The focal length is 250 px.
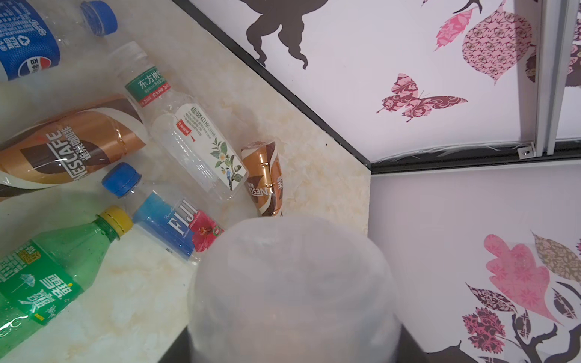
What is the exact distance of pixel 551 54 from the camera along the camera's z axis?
0.343 meters

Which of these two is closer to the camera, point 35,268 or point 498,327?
point 35,268

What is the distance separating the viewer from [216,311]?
0.081 m

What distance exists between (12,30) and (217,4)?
0.897 ft

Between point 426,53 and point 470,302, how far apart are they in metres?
0.570

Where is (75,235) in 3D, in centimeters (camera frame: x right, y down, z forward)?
(-19.6, 4.5, 23.4)

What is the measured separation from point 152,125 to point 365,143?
0.625m

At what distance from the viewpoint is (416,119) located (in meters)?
0.636

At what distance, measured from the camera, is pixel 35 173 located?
0.691 feet

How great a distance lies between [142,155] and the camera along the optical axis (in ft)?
1.033

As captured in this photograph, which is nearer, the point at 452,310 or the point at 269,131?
the point at 269,131

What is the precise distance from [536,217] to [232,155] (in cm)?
71.8

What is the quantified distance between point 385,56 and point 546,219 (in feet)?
1.738

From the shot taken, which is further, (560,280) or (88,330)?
(560,280)

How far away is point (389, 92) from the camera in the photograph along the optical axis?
1.815 ft

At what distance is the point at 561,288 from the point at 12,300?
869 millimetres

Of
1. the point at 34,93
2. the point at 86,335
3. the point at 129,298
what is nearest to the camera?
the point at 34,93

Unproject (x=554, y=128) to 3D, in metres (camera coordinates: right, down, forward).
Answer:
(0.529, -0.101, 0.494)

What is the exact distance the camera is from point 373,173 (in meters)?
0.889

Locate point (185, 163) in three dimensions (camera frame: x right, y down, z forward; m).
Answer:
(-0.138, -0.023, 0.331)

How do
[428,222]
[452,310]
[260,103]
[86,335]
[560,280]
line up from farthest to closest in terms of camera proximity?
[428,222]
[452,310]
[560,280]
[260,103]
[86,335]

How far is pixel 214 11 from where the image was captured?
399 millimetres

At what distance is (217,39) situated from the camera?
40.1 centimetres
